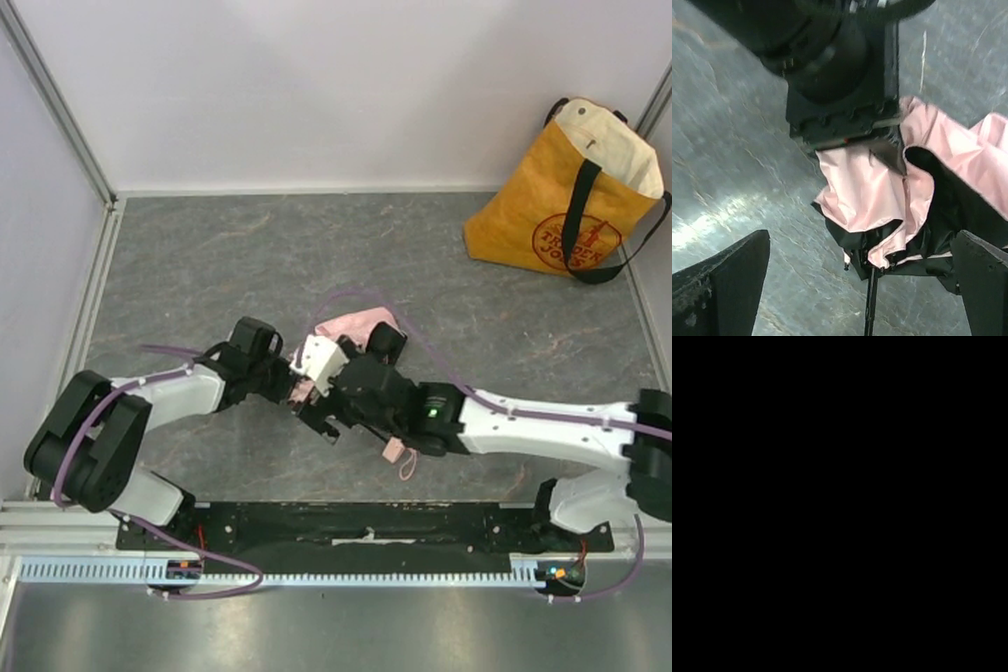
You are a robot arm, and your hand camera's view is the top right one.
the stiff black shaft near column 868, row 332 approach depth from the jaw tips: 0.3 in.
